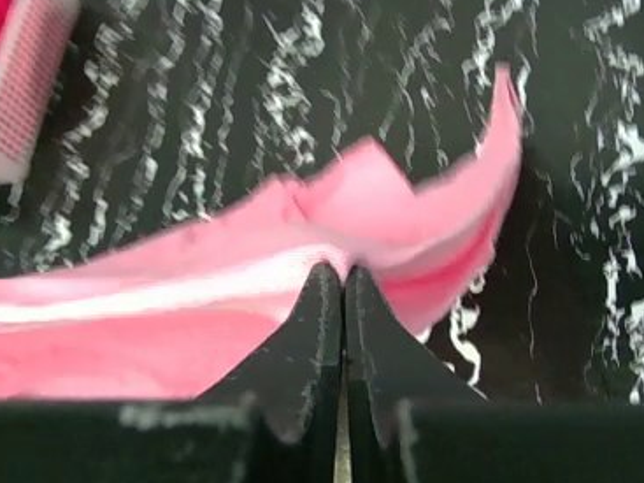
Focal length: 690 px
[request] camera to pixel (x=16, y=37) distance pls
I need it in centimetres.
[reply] 79.0 cm
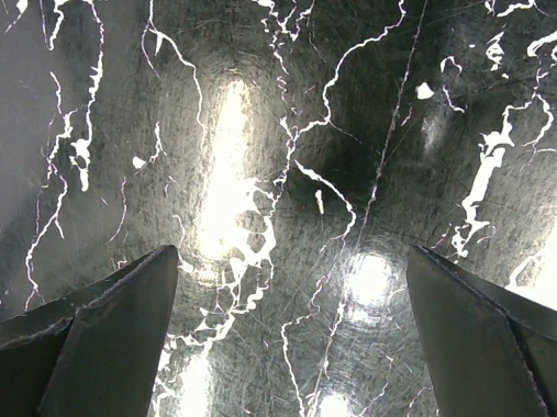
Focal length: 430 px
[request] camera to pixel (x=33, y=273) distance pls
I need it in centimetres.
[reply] 24.6 cm
